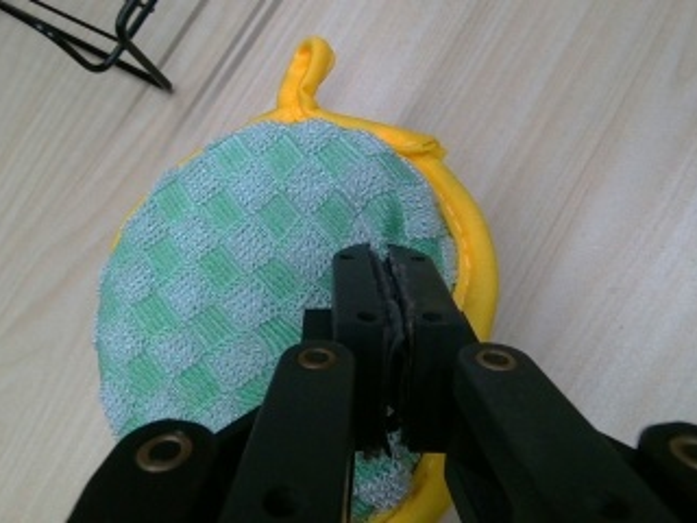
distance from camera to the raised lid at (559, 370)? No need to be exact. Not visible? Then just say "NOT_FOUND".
NOT_FOUND
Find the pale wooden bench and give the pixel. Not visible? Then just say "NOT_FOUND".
(639, 164)
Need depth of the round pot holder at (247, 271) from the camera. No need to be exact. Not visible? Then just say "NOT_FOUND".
125 mm.
